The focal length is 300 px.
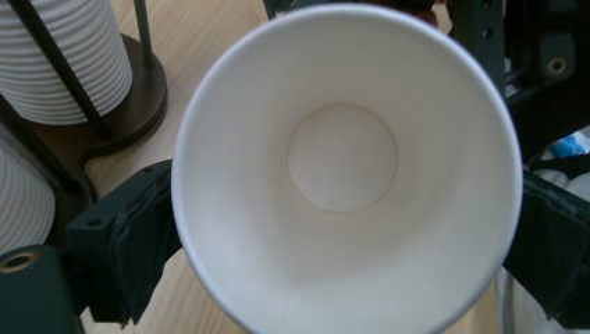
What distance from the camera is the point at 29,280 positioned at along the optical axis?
1.84 inches

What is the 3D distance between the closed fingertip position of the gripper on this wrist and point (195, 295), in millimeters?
109

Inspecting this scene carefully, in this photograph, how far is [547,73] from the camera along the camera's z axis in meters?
0.10

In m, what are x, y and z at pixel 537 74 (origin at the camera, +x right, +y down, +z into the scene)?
(0.085, -0.032, 0.105)

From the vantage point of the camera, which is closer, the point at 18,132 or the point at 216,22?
the point at 18,132

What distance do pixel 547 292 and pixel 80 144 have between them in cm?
22.2

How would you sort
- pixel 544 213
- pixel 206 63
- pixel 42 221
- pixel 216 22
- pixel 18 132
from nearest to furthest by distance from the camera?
pixel 544 213
pixel 18 132
pixel 42 221
pixel 206 63
pixel 216 22

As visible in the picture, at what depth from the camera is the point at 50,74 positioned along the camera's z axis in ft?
0.50

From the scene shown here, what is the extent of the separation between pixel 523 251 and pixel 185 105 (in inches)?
8.59

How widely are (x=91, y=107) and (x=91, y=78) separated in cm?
1.9

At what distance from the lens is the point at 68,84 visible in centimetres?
14.5

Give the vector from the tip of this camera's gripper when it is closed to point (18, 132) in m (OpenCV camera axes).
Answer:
(-0.122, -0.021, 0.008)

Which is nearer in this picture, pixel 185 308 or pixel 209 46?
pixel 185 308

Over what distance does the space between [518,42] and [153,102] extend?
0.673ft

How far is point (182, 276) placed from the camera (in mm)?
173

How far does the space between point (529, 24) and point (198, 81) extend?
0.684 ft

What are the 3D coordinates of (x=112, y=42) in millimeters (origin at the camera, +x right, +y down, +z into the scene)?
(-106, -72, 173)

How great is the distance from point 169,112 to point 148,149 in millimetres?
34

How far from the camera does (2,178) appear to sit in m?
0.12

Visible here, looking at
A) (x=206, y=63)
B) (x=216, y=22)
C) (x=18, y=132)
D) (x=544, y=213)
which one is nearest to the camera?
(x=544, y=213)

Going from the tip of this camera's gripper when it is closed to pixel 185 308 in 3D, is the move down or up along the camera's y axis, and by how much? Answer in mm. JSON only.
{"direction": "down", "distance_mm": 71}

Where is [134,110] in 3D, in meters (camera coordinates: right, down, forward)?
(-0.108, -0.038, 0.202)

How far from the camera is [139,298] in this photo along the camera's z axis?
61 millimetres

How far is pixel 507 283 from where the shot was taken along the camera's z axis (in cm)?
22.1

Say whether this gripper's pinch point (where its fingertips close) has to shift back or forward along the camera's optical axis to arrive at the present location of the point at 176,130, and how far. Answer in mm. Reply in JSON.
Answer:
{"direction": "forward", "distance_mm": 101}

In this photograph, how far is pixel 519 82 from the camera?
111 millimetres

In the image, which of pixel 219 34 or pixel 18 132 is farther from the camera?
pixel 219 34
